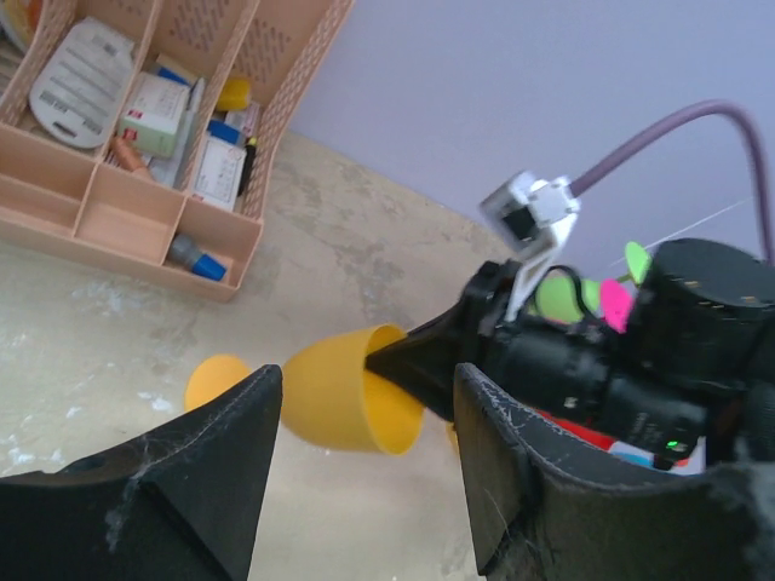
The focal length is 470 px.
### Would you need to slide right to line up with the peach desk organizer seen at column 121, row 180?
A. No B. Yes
A

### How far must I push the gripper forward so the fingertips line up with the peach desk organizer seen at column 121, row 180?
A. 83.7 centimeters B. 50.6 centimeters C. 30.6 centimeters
C

